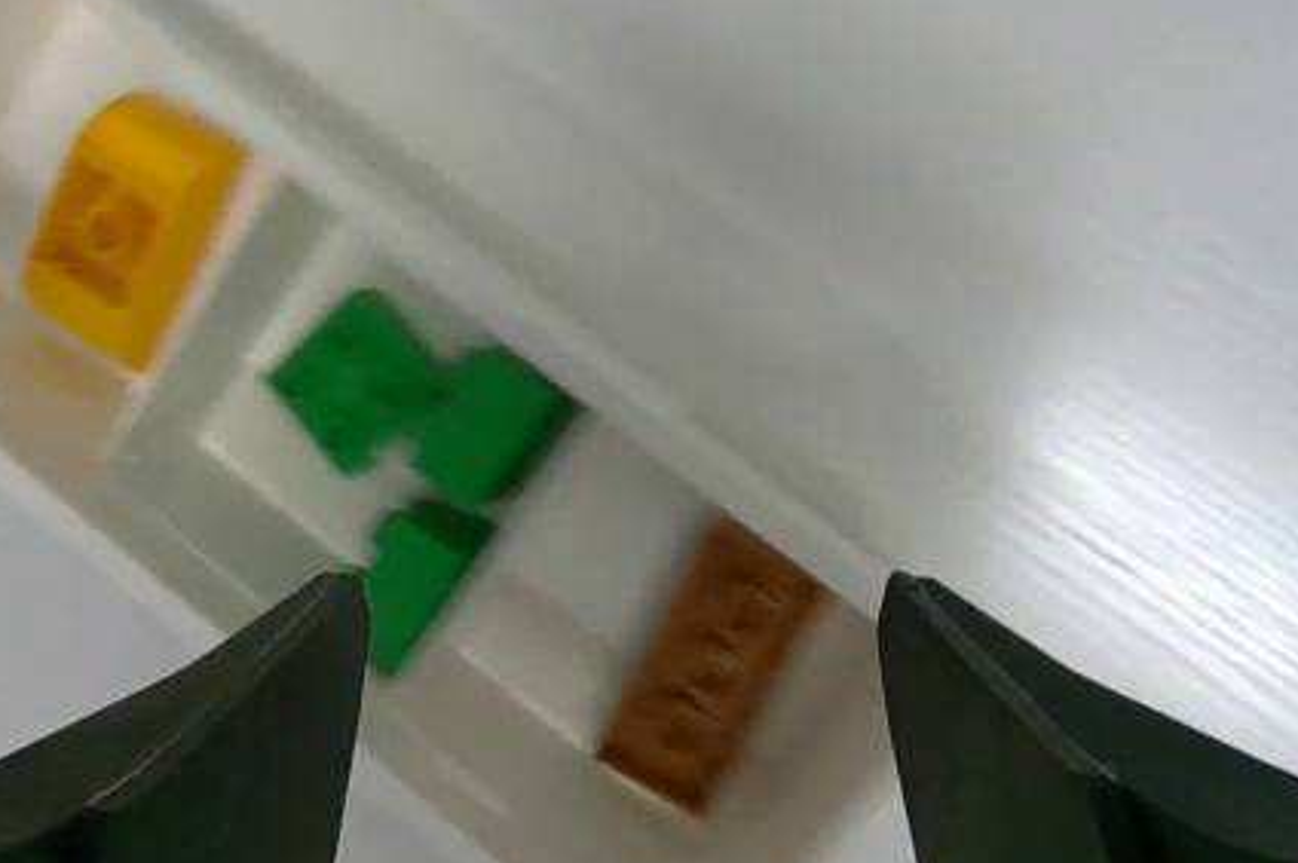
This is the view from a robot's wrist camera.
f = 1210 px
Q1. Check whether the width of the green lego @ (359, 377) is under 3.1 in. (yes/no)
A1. yes

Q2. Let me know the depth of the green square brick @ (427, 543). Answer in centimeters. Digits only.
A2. 26

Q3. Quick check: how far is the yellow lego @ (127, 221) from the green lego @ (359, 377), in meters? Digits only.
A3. 0.07

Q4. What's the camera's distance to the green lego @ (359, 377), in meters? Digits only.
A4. 0.27

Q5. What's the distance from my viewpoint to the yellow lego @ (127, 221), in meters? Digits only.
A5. 0.28

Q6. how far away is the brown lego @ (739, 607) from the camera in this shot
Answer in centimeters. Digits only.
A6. 27

